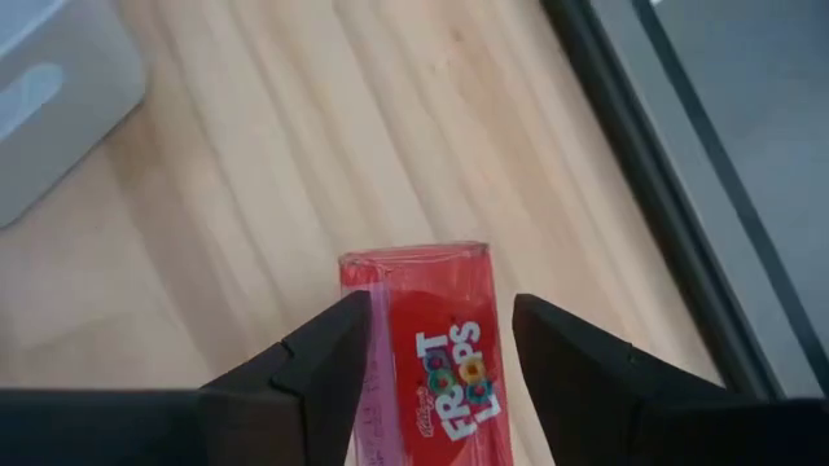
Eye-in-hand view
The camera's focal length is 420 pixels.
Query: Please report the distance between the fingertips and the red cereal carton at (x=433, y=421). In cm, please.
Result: about 2.9 centimeters
